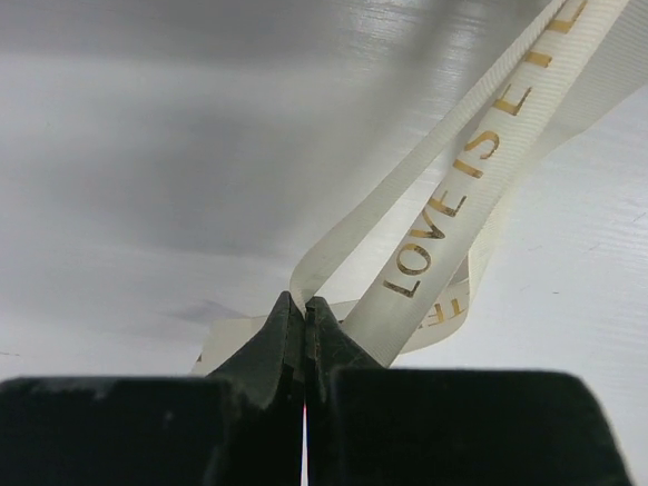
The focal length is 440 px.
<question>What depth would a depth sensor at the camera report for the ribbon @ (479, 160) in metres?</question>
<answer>0.124 m</answer>
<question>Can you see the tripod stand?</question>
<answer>No</answer>
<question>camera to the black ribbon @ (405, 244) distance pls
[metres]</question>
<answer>Black ribbon not visible</answer>
